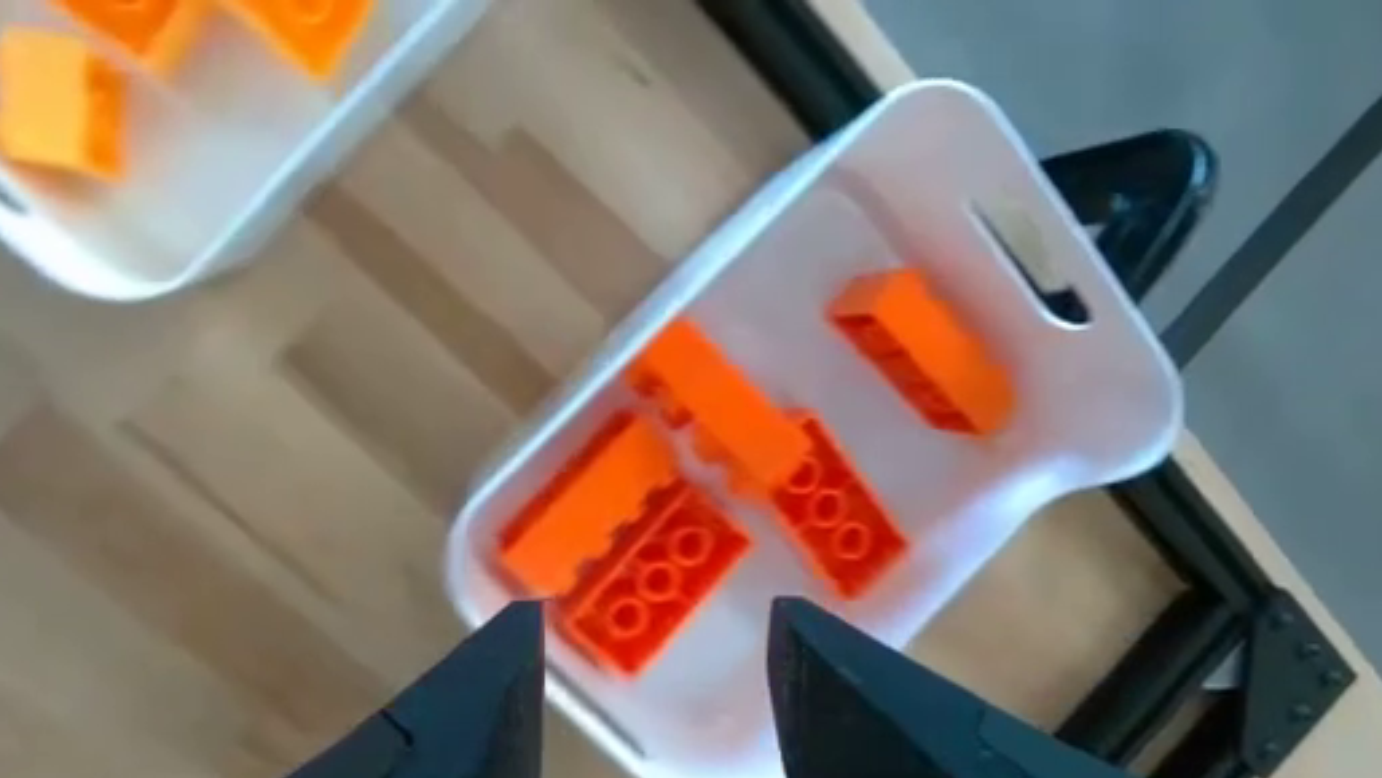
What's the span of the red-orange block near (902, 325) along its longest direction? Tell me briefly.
71 mm, roughly.

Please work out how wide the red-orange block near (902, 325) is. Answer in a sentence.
My estimate is 30 mm.

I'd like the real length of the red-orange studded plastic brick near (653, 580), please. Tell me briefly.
Around 66 mm long.

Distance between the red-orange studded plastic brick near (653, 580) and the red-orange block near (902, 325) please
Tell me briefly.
Looks like 119 mm.

